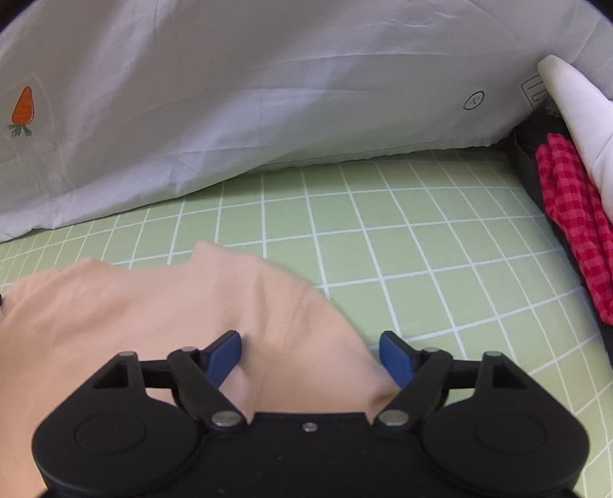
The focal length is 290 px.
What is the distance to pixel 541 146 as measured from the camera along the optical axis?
18.5cm

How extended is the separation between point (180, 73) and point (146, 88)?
0.099 ft

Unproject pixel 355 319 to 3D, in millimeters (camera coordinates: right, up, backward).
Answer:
(25, -31, -167)

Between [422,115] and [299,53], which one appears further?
[422,115]

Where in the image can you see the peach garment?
(161,307)

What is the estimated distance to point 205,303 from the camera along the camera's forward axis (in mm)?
155

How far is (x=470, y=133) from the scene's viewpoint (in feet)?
0.764

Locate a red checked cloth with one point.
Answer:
(574, 217)

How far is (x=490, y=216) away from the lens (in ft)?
0.732

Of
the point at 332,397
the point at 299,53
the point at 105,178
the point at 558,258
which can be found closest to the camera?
the point at 332,397

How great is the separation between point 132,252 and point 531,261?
1.103 ft

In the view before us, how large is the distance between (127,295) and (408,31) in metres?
0.253

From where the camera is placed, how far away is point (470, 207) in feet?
0.751

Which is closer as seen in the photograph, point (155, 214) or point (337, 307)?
point (337, 307)

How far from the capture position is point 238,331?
14.3 cm

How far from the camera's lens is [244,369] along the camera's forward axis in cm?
13.2

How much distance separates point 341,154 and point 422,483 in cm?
24.4

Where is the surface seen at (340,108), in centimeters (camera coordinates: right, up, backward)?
(2.0, 11.5, -18.4)

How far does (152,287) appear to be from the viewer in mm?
162
